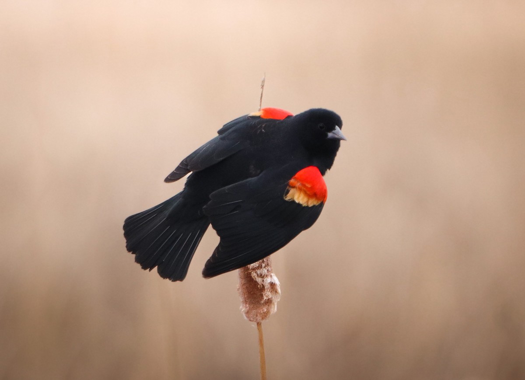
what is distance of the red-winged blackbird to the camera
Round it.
Estimated at 54 centimetres.

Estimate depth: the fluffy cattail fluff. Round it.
Looks like 52 centimetres.

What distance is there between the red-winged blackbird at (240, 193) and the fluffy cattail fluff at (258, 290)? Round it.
My estimate is 8 centimetres.

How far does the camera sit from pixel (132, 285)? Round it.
Roughly 77 centimetres.

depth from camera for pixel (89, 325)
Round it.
About 76 centimetres.

